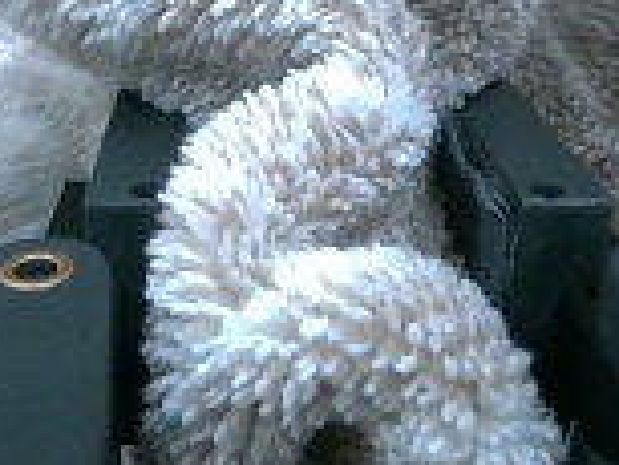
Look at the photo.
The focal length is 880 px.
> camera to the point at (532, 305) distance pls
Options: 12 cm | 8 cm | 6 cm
8 cm
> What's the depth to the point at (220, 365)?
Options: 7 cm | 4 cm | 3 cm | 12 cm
7 cm
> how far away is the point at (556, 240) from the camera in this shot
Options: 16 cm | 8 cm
8 cm
